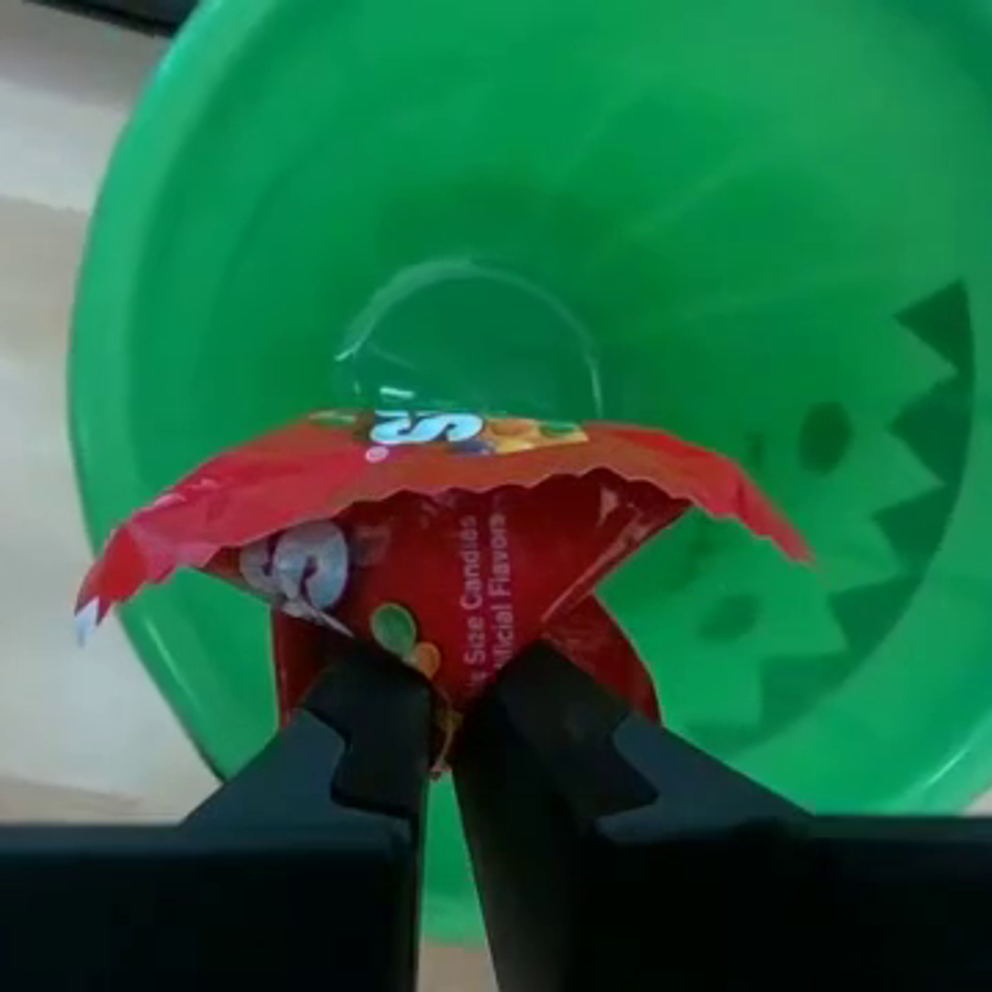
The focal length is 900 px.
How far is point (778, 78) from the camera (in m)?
0.163
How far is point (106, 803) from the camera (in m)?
0.264
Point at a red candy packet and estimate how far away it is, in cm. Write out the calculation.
Pixel: (425, 533)
Endpoints: (438, 689), (447, 414)
Apparent size = √((447 − 438)² + (689 − 414)²) = 275 px
True size ≈ 2.9 cm
Distance from the camera = focal length × true size ÷ apparent size = 900 × 2.9 ÷ 275 = 9.5 cm
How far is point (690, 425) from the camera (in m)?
0.244
